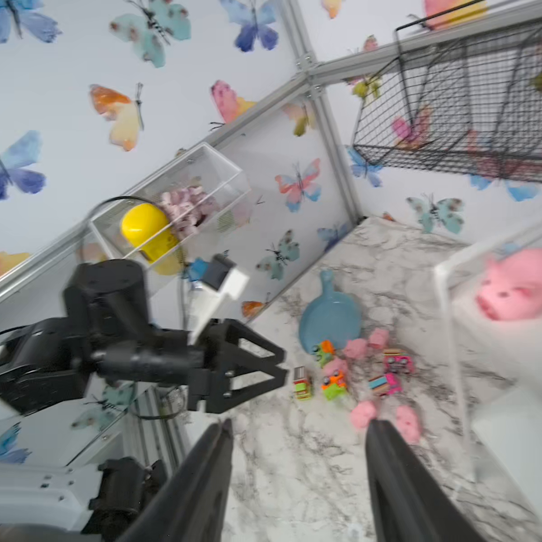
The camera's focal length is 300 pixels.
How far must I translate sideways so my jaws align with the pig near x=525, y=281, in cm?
right: 12.5

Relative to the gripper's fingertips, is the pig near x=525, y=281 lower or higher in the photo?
higher

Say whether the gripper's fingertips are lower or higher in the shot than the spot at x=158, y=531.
higher

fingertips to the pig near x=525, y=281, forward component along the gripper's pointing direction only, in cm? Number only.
8.2

